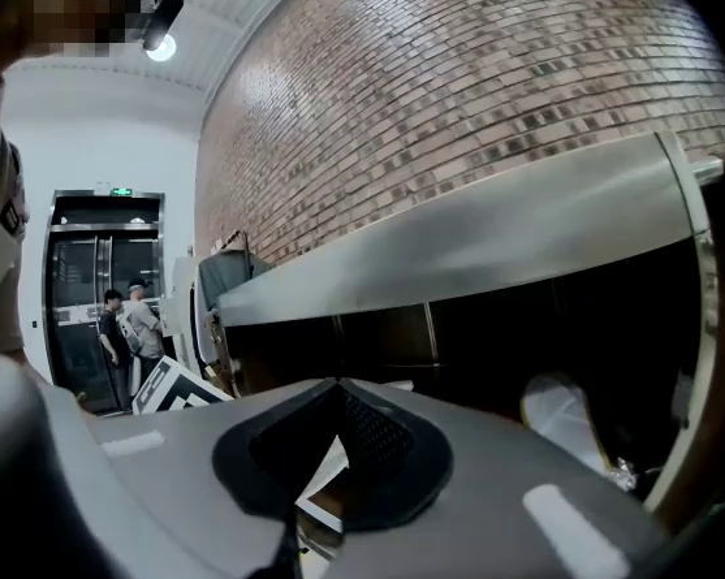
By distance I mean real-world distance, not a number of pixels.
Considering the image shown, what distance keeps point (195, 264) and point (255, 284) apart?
2397 mm

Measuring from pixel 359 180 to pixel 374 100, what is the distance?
386 millimetres

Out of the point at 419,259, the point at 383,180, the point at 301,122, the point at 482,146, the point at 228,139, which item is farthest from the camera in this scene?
the point at 228,139

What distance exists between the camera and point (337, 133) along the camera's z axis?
78.0cm

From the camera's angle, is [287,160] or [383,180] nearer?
[383,180]

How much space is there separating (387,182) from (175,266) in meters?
2.53

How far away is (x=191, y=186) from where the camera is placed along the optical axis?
2495 mm

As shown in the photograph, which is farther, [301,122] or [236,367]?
[301,122]

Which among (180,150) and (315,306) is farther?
(180,150)

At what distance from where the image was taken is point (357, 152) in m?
0.74

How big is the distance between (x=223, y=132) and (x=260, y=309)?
2.88 m

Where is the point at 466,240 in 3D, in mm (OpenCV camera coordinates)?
(76, -35, 134)

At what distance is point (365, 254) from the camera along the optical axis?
182 mm

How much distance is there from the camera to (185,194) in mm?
2403

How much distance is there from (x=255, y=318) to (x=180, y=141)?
15.313 ft

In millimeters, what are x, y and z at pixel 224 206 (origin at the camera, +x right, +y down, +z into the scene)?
(-1386, -846, 1617)

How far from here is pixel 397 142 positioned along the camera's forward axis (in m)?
0.64

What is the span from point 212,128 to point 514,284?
155.90 inches

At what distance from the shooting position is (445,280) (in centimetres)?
14.6

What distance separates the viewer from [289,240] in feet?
3.42

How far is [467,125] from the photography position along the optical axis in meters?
0.50

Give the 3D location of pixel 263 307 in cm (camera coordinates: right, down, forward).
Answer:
(-15.7, 3.0, 29.0)

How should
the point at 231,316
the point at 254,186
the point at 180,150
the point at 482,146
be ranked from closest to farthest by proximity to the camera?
the point at 231,316, the point at 482,146, the point at 254,186, the point at 180,150
